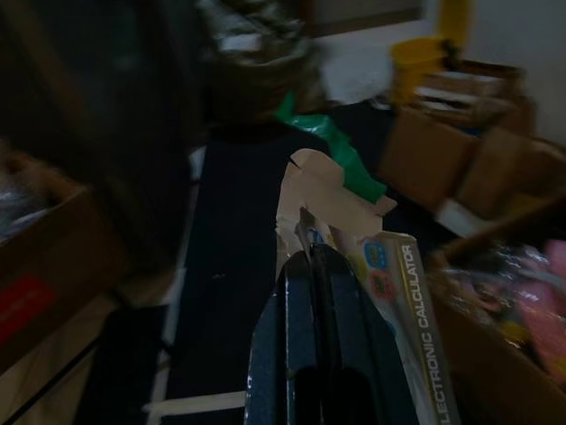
Between the torn cardboard calculator package at <392, 291> and the spot at pixel <145, 214>, which is nearer the lens?

torn cardboard calculator package at <392, 291>

How do the green scrap at <342, 157> and the spot at pixel <542, 281> compare, which is closer to the camera?

green scrap at <342, 157>

please estimate depth for the spot at pixel <345, 207>
Give it in inches. Digits only.

5.4

Depth estimate for the spot at pixel <485, 120>, please. Give it in inches. Digits only.

34.1

